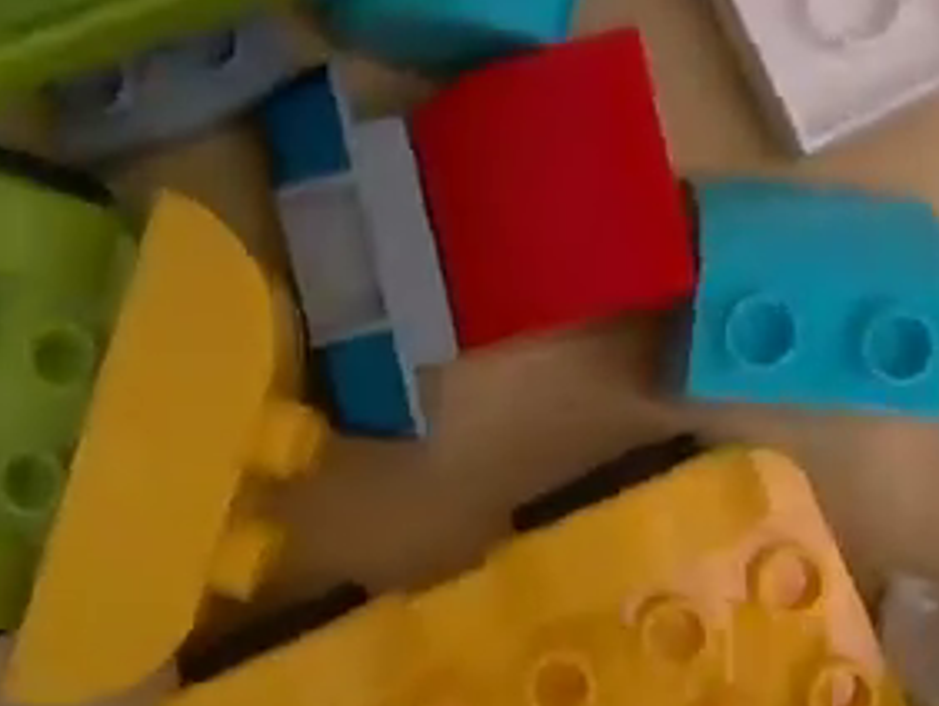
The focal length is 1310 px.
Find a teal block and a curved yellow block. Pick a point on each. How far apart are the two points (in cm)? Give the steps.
Teal block: at (827, 288), depth ≈ 15.9 cm
Curved yellow block: at (198, 421), depth ≈ 15.5 cm
Offset in the image plane ≈ 7.8 cm
Depth offset = 15.9 − 15.5 = 0.4 cm
Distance = √(offset in the image plane² + depth offset²) = √(7.8² + 0.4²) = 7.8 cm
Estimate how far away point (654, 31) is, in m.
0.184
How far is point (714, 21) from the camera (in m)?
0.183
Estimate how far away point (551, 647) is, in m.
0.167
